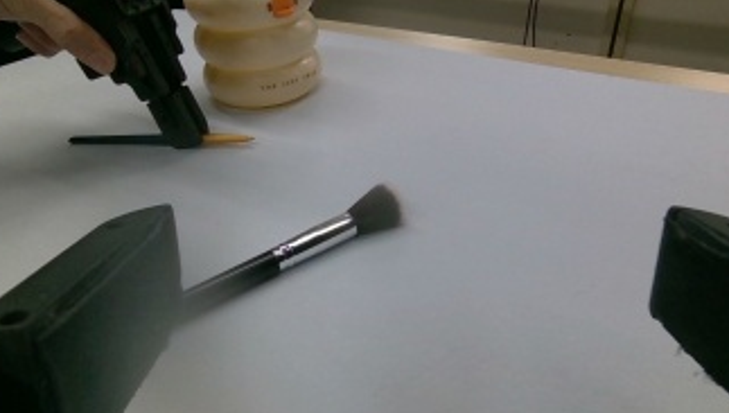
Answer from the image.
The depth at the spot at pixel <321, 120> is 382 mm.
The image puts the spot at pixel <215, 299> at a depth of 233 mm.
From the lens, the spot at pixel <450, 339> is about 208 mm away.
